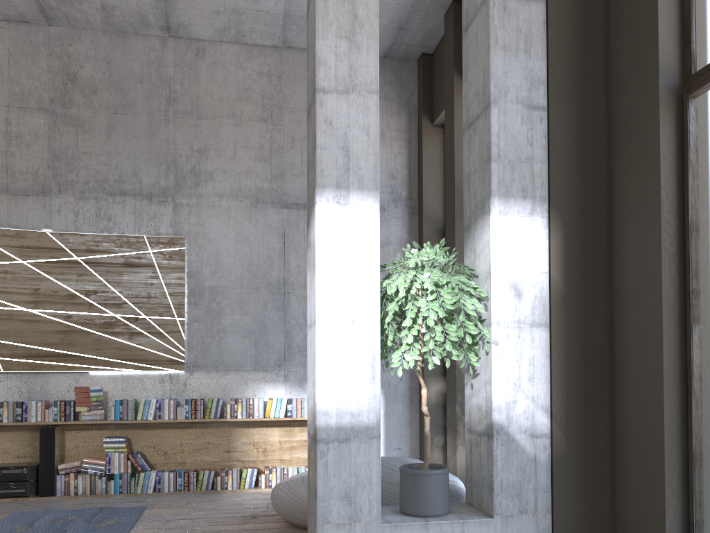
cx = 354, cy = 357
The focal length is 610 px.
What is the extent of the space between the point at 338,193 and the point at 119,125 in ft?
13.9

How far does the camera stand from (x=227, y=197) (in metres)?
7.00

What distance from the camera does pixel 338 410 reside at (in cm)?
374

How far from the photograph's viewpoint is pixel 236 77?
705 cm

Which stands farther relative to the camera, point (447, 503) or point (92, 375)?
point (92, 375)

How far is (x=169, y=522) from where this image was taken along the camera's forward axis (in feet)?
17.4

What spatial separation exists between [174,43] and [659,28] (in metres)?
5.34

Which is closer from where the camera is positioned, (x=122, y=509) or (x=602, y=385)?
(x=602, y=385)

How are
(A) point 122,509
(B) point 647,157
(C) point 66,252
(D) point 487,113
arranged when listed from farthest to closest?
1. (C) point 66,252
2. (A) point 122,509
3. (D) point 487,113
4. (B) point 647,157

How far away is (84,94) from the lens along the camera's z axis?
22.1ft

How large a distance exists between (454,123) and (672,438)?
397 cm

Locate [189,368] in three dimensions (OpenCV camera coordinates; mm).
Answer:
(-1871, 121, 6878)

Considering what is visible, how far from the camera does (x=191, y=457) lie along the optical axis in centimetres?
685

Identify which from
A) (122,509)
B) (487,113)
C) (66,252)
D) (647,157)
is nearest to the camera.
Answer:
(647,157)

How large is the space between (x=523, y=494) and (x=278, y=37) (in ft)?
19.0

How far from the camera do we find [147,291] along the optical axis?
267 inches

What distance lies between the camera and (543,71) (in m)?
4.04

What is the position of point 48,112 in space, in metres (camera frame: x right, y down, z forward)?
(-3.36, -2.69, 6.67)

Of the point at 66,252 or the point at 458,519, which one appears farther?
the point at 66,252

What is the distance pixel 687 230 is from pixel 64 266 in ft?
19.5

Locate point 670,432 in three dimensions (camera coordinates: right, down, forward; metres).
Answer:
(1.86, 0.44, 3.59)

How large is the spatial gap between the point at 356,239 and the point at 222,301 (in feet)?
11.6

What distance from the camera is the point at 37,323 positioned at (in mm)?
6503
